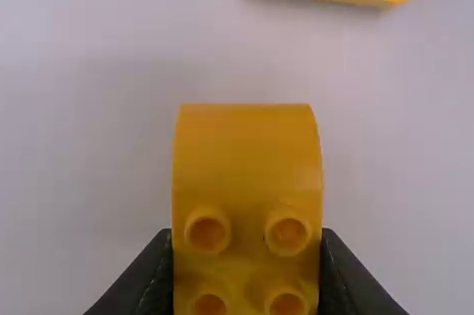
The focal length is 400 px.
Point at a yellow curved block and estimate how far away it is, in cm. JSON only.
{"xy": [247, 175], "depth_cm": 8.4}
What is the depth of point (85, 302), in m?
0.141
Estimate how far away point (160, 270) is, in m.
0.074
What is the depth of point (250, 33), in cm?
13.0
